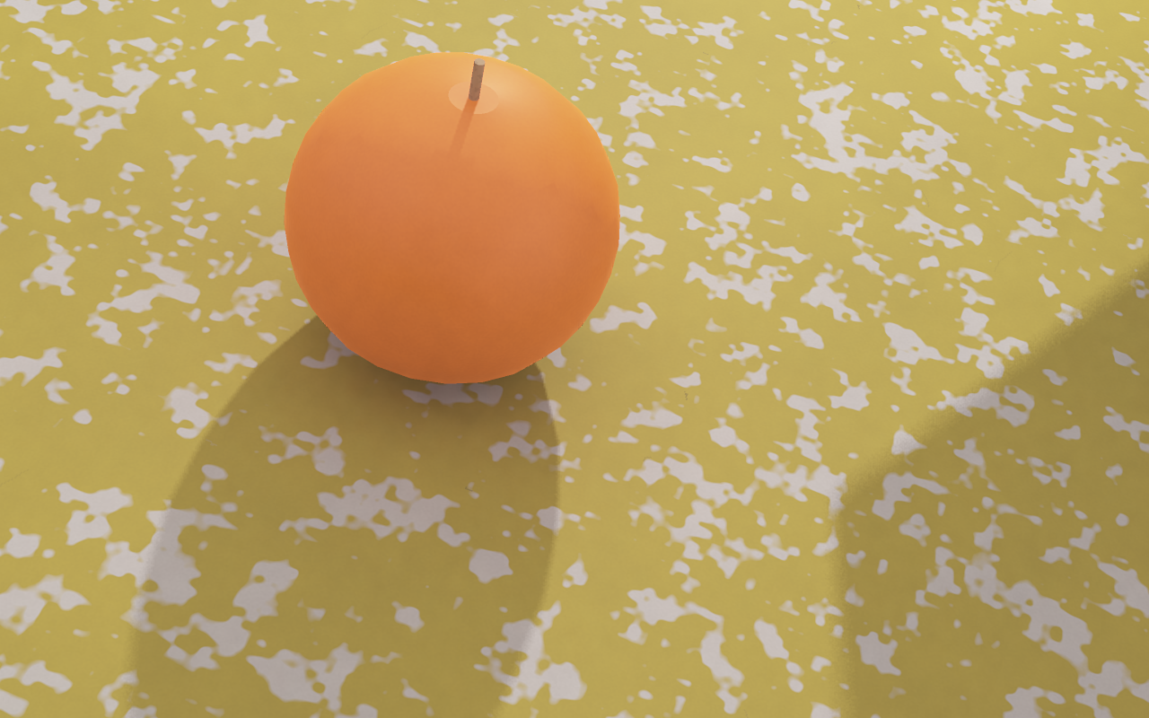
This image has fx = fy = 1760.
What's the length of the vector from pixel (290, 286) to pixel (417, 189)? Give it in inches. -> around 3.1 in
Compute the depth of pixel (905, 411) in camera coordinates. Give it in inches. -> around 18.2 in
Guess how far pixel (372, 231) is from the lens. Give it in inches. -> around 15.4 in
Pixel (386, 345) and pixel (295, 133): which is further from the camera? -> pixel (295, 133)
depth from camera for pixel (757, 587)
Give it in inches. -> around 16.3 in
